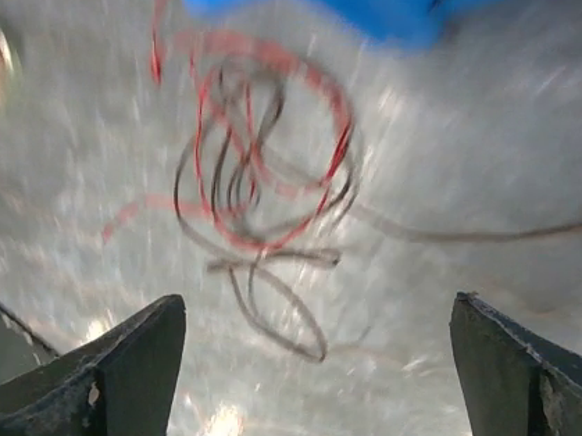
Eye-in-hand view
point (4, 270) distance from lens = 33.5 cm
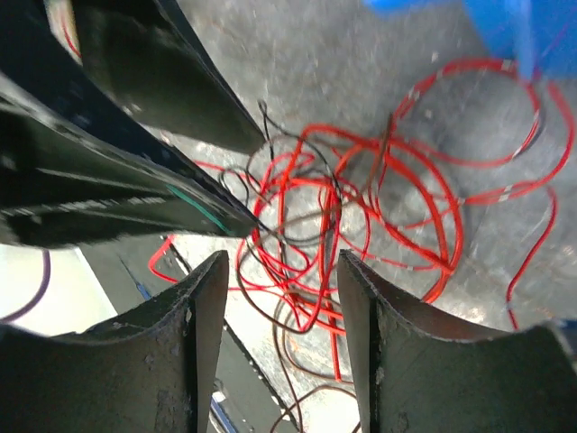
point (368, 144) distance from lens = 18.6 cm
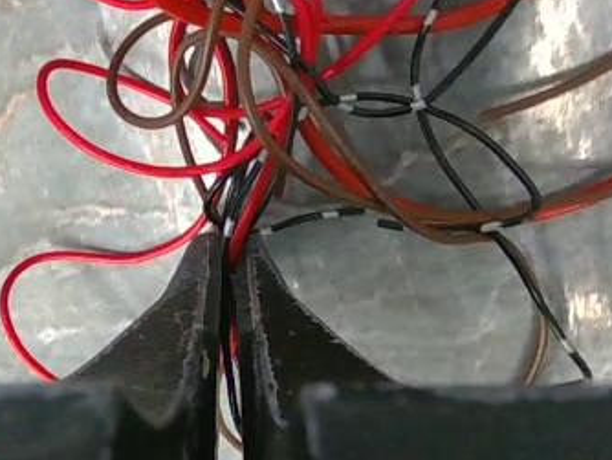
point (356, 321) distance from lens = 15.5 cm
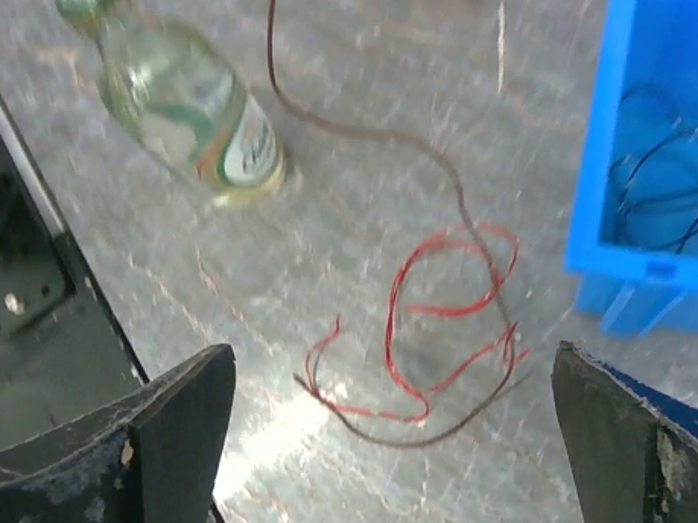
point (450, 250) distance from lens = 35.6 cm
